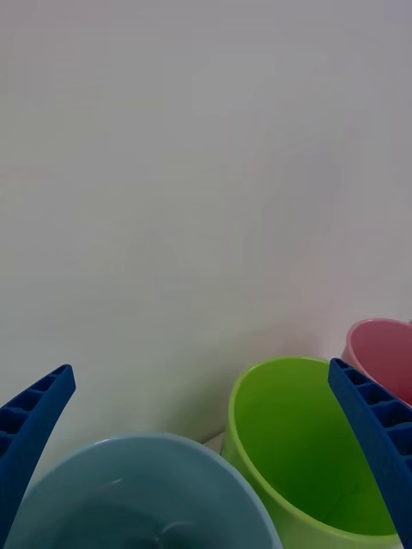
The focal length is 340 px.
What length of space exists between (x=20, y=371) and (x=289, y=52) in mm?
375

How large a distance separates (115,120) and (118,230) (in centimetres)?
8.6

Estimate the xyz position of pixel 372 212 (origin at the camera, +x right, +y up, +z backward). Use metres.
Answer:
(0.239, 0.091, -0.477)

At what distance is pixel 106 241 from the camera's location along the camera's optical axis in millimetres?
286

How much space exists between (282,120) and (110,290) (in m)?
0.236

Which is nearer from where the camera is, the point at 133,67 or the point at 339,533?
the point at 339,533

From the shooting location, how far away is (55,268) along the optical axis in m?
0.273

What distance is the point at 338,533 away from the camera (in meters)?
0.207

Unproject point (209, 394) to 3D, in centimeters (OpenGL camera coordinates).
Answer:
(0.5, -15.6, -44.6)

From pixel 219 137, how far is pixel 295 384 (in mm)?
260

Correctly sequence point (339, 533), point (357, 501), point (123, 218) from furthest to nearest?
point (357, 501) > point (123, 218) > point (339, 533)

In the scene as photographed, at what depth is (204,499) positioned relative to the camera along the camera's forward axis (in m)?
0.249

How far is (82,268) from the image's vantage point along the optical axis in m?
0.285

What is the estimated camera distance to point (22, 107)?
222 mm

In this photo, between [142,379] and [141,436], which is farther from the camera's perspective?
[142,379]

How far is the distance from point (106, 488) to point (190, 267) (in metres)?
0.202

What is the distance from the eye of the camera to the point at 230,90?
29.3 centimetres

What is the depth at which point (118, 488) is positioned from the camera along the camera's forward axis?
0.847ft

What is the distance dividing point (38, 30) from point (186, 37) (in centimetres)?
10.6

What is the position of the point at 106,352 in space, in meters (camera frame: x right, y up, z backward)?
(-0.096, -0.075, -0.331)

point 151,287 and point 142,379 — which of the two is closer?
point 151,287

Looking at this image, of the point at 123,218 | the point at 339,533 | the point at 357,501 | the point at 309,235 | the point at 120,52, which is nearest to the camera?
the point at 339,533

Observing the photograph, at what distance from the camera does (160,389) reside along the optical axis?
39.2 cm
